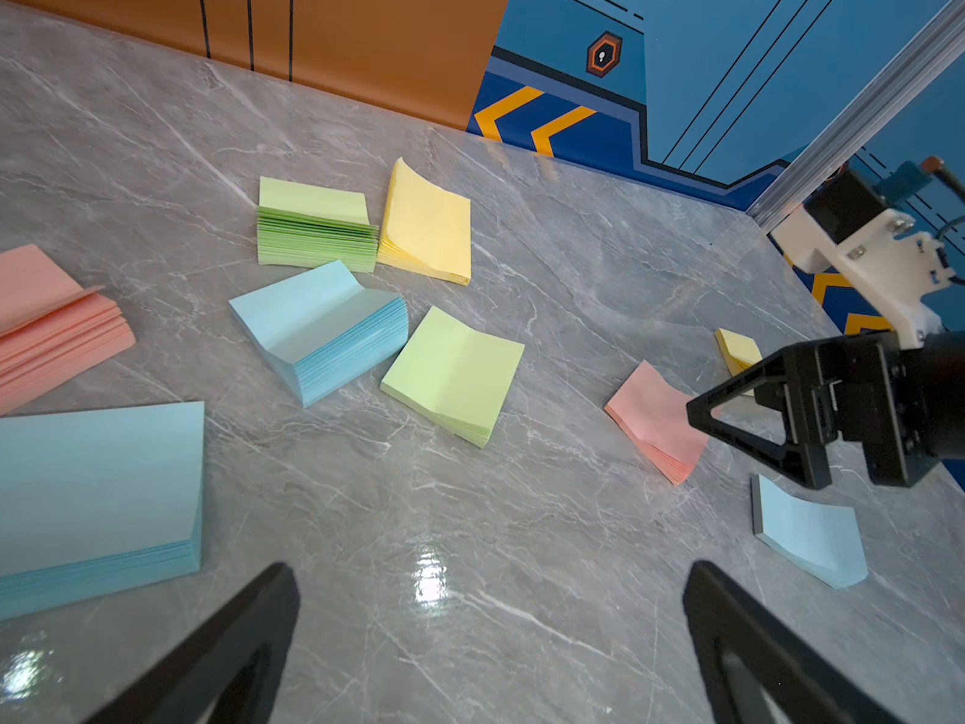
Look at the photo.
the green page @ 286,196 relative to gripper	Left by 16 centimeters, up by 5 centimeters, forward by 26 centimeters
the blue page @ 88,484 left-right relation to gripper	Left
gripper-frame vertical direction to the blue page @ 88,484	Down
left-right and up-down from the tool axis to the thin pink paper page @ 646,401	Right by 13 centimeters, down by 10 centimeters
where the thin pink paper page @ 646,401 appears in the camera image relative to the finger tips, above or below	Above
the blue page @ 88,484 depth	17 centimeters
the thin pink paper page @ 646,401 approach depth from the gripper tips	23 centimeters
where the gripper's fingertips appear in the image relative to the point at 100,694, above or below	Above
